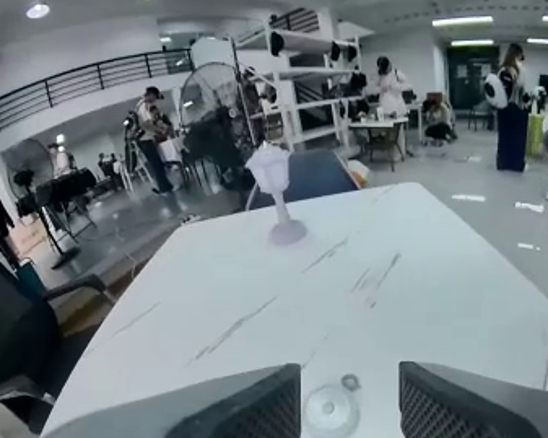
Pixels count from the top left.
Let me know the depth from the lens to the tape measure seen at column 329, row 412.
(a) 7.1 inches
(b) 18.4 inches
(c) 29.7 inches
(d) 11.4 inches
(a)
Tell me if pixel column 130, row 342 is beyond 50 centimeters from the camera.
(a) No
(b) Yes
(a)
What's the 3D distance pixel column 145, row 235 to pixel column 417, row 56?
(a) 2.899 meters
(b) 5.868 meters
(b)
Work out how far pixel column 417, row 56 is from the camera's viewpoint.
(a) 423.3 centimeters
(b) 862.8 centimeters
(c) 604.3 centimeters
(a)
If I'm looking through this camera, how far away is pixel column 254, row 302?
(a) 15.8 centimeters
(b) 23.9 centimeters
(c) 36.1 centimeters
(c)
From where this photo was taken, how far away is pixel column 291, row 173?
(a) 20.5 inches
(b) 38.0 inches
(b)
